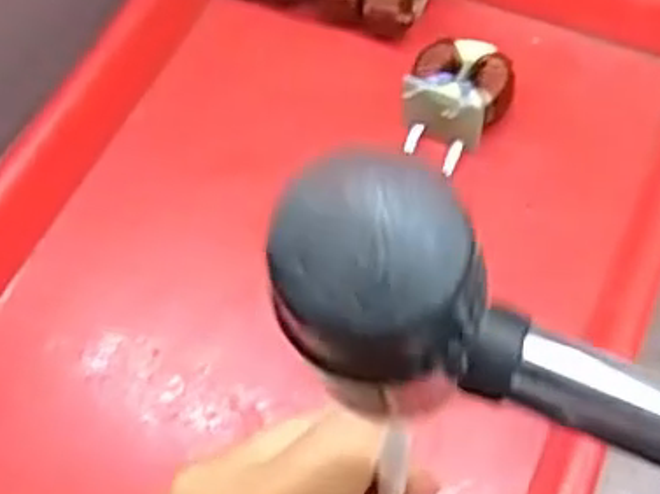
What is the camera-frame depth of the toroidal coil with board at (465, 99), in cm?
40.9
